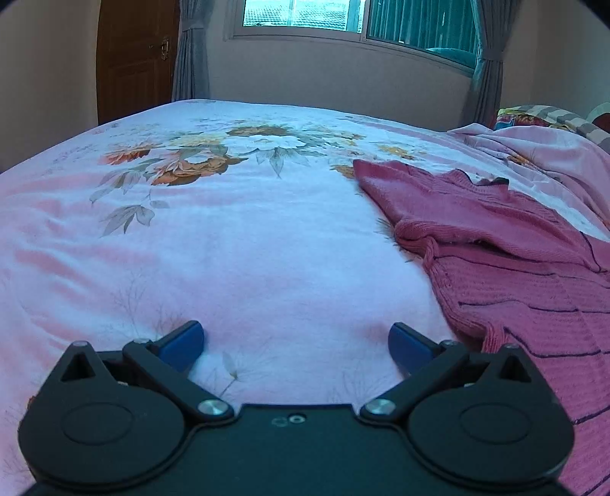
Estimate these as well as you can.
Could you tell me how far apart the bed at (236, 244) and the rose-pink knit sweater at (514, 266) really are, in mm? 224
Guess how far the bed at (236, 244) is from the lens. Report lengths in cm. 18.3
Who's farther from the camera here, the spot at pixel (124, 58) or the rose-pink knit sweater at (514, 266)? spot at pixel (124, 58)
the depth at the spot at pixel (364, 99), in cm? 145.5
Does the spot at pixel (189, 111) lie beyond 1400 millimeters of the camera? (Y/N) N
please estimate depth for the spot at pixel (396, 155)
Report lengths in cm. 44.8
